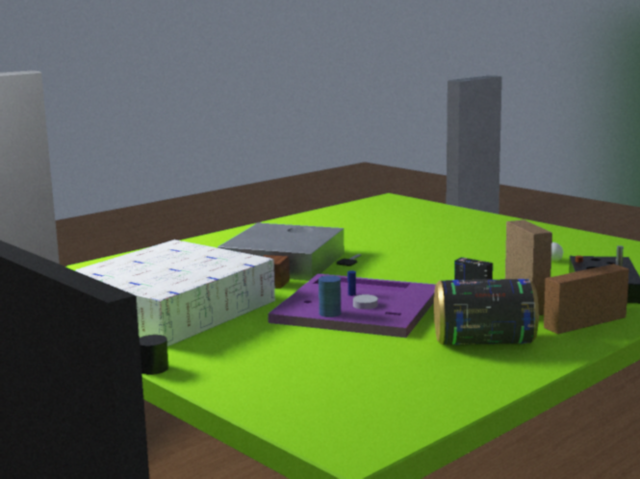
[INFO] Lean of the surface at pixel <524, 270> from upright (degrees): 0 deg
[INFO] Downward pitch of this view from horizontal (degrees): 15 deg
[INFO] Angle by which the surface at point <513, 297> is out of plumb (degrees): 44 deg
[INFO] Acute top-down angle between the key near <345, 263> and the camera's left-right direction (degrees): 60 deg
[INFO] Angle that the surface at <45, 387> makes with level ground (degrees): 90 deg
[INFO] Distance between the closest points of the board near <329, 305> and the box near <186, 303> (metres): 0.026 meters
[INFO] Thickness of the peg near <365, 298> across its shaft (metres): 0.031 meters
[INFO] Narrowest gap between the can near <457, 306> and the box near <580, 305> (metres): 0.024 meters
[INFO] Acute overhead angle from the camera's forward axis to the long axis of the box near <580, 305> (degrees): 63 deg
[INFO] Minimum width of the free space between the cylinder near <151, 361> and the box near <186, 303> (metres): 0.043 meters
